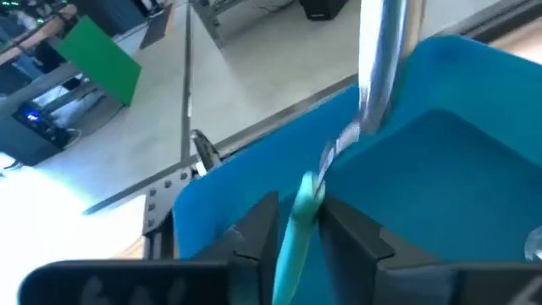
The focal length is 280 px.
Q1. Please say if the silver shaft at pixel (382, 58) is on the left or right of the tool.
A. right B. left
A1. A

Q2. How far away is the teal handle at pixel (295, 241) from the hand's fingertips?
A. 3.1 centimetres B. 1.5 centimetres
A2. B

